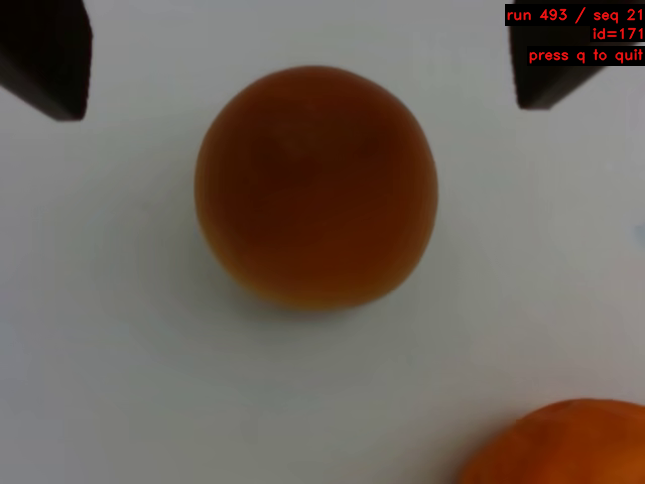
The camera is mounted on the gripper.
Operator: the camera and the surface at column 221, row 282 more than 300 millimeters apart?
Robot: No.
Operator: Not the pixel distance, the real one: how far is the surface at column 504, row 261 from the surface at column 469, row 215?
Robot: ~16 millimeters.
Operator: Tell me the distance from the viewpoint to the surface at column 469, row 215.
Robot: ~143 millimeters.
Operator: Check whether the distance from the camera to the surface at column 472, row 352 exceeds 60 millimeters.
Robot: Yes.
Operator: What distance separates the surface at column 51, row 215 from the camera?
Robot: ~147 millimeters.
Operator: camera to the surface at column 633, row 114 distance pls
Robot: ~147 millimeters.
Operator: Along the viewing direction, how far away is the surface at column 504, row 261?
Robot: ~141 millimeters.
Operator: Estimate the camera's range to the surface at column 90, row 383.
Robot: ~138 millimeters.
